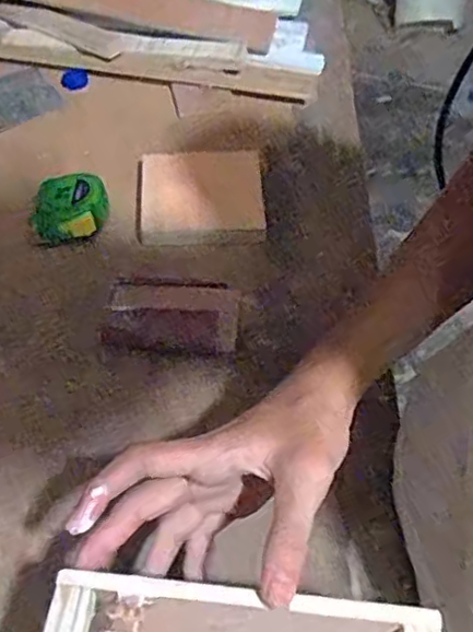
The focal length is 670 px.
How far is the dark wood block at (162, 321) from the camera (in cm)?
56.3
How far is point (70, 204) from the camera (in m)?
0.616
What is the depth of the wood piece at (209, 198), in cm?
65.1
